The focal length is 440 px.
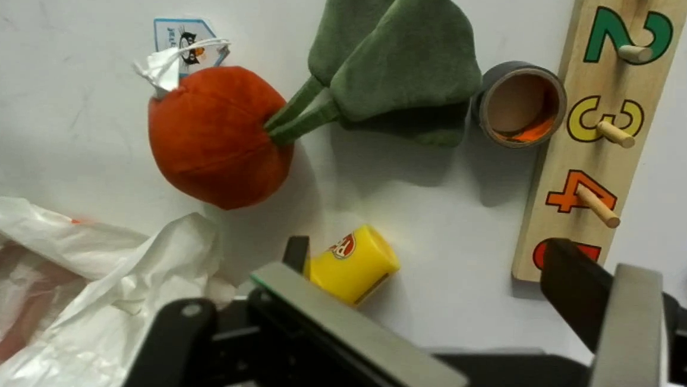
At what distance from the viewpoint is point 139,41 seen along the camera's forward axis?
0.27 meters

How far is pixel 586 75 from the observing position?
0.24 meters

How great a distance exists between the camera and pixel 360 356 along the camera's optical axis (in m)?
0.08

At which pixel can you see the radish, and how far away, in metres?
[218, 140], 0.215 metres

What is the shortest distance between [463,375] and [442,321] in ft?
0.87

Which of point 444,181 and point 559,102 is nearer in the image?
point 559,102

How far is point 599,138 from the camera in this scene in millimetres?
253

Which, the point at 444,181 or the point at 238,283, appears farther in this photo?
the point at 238,283

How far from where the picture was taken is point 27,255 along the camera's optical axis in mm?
329

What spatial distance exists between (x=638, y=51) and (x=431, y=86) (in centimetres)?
11.0

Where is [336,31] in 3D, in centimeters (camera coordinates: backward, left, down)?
(-23.4, 0.4, -8.7)

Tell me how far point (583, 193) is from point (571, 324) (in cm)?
14.3

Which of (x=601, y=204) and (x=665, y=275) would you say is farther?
(x=665, y=275)

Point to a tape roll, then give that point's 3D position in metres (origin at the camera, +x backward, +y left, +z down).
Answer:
[522,108], at (-0.261, -0.108, -0.051)

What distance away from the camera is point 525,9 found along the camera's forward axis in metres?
0.24

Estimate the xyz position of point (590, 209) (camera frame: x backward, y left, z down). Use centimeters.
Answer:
(-27.1, -15.4, 1.0)

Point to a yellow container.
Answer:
(359,263)

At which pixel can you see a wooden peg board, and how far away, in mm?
(599, 124), 247 mm

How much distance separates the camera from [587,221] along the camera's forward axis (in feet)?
0.90

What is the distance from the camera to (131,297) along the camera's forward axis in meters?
0.23

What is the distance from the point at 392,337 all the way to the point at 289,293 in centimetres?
3.3
